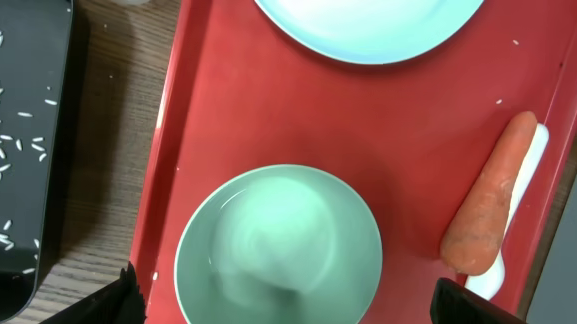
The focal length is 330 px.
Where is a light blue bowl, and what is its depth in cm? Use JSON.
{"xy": [277, 271], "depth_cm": 23.1}
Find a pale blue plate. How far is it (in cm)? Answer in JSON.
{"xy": [363, 31], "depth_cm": 21.7}
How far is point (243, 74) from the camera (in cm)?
20.8
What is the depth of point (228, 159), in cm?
21.4
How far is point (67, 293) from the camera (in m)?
0.21
